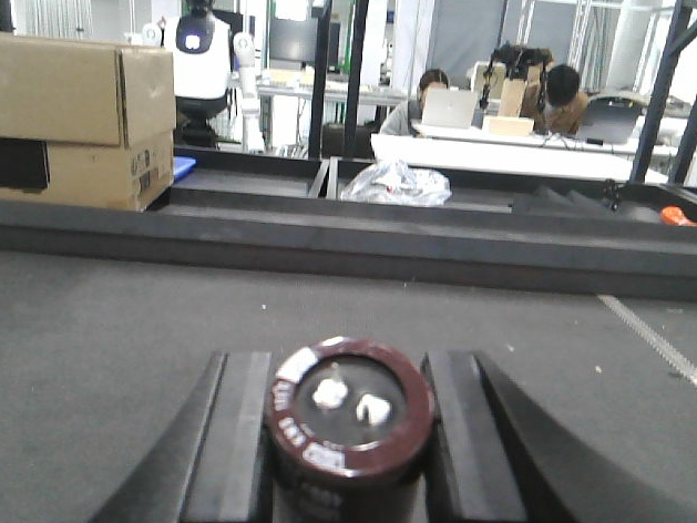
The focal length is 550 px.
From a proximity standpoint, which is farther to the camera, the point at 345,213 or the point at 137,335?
the point at 345,213

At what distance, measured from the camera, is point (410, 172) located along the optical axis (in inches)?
62.33

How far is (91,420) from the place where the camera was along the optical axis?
482 mm

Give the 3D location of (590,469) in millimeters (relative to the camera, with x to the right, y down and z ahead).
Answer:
(34, 29, 79)

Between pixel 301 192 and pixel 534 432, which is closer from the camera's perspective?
pixel 534 432

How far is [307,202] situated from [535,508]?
0.978 meters

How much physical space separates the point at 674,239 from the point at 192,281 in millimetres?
905

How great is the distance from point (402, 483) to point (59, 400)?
0.497 metres

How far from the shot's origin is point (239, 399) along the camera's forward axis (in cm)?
9.8

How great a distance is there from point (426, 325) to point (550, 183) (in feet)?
4.341

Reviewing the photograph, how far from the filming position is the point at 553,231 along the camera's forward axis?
41.57 inches

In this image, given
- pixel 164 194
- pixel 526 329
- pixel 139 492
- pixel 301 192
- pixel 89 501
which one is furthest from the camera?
pixel 301 192

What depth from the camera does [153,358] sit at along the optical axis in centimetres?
57.6

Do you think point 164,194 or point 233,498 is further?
point 164,194

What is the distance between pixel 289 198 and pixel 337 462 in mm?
965

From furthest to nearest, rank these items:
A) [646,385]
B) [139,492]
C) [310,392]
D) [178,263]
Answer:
[178,263]
[646,385]
[310,392]
[139,492]

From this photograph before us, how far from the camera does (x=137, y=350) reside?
58.6cm

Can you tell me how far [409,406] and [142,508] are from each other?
0.150 ft

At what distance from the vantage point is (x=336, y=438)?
9.4cm

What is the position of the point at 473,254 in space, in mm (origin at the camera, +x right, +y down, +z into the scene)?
(181, -11, 795)

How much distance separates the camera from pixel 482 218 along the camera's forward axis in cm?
104.3

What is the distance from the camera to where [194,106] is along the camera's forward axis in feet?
7.736

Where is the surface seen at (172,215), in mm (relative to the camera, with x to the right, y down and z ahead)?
(-248, -65, 766)
